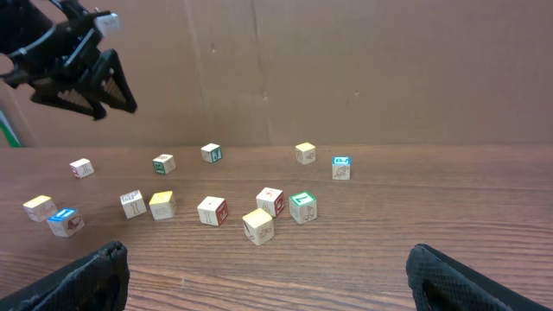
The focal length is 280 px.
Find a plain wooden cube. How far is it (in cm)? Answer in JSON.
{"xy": [257, 219], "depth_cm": 36.3}
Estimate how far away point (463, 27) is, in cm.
48.7
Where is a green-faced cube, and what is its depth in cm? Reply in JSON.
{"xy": [302, 199], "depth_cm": 39.0}
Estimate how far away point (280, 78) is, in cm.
59.1
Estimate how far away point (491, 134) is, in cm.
55.0
